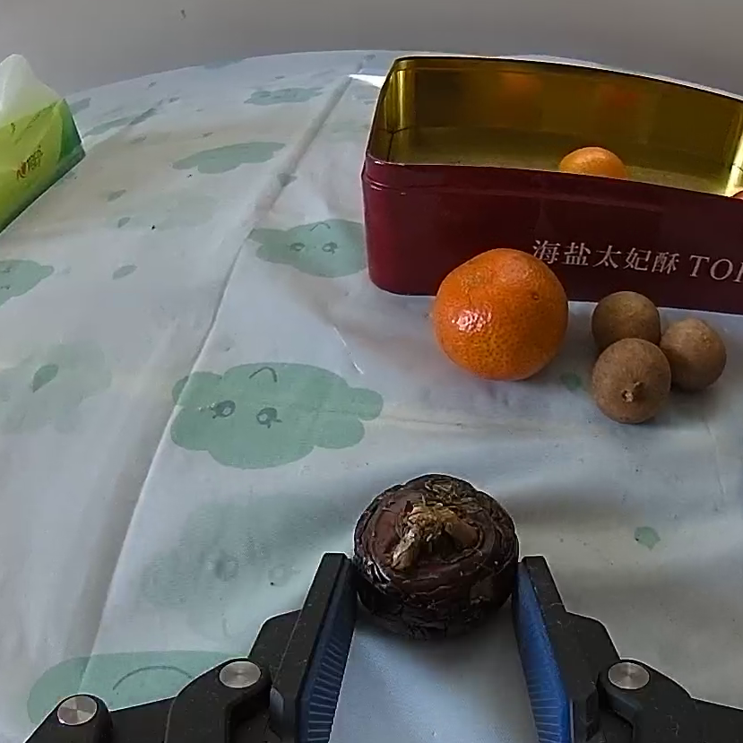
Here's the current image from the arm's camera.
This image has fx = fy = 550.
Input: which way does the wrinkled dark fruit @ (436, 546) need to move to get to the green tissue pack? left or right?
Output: left
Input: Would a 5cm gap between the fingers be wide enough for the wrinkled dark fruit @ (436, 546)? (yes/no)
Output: yes
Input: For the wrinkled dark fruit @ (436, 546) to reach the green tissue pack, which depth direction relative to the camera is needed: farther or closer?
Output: farther
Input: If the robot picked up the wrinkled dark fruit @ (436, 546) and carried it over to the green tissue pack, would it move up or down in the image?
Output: up
